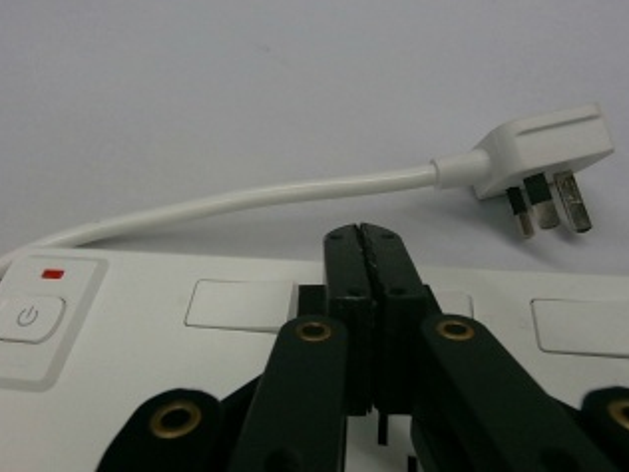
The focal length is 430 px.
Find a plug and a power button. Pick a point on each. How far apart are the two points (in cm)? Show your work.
Plug: pixel (532, 154), depth ≈ 12.7 cm
Power button: pixel (28, 319), depth ≈ 11.4 cm
Gap in the image plane ≈ 14.7 cm
Depth gap = 12.7 - 11.4 = 1.3 cm
Straight-line distance = √(gap in the image plane² + depth gap²) = √(14.7² + 1.3²) = 14.8 cm
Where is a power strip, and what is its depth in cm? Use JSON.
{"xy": [110, 327], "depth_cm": 11.3}
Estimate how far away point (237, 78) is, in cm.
21.4
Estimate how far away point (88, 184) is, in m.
0.181
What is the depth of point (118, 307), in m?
0.116
